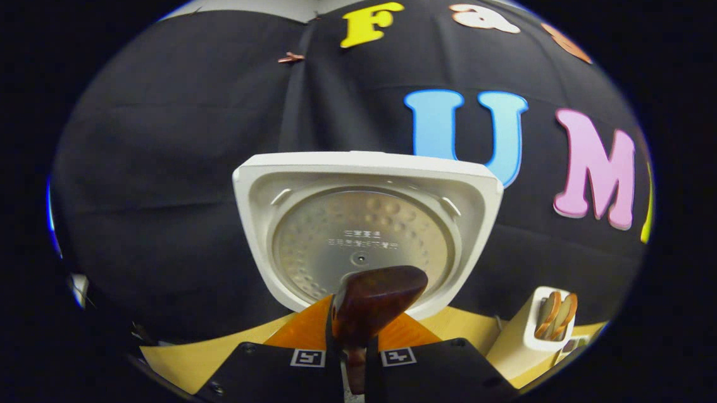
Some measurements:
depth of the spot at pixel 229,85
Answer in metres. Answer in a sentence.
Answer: From where the picture was taken, the spot at pixel 229,85 is about 0.600 metres away.
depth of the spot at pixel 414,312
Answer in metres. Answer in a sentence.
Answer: From where the picture was taken, the spot at pixel 414,312 is about 0.204 metres away.
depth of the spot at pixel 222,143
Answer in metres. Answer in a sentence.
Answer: From where the picture was taken, the spot at pixel 222,143 is about 0.675 metres away.
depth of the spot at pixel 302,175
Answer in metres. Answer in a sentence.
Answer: From where the picture was taken, the spot at pixel 302,175 is about 0.156 metres away.
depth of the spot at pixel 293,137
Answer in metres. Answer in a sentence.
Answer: From where the picture was taken, the spot at pixel 293,137 is about 0.641 metres away.
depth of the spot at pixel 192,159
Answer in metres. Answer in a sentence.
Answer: From where the picture was taken, the spot at pixel 192,159 is about 0.602 metres away.
